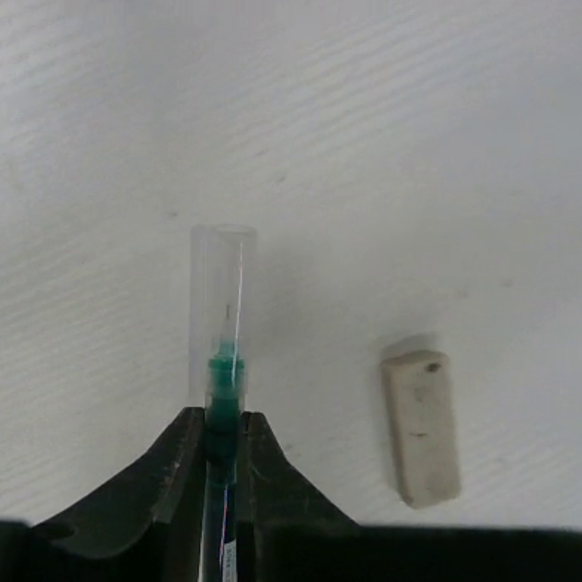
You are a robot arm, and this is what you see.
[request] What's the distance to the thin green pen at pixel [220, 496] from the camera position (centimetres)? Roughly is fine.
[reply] Roughly 15 cm
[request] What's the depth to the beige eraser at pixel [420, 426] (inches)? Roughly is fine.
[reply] Roughly 8 in
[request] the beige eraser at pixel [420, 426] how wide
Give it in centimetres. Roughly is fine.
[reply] Roughly 2 cm
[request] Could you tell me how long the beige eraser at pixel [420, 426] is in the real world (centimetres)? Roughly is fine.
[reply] Roughly 6 cm
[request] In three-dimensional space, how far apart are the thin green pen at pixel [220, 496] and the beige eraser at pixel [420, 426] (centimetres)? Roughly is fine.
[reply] Roughly 8 cm
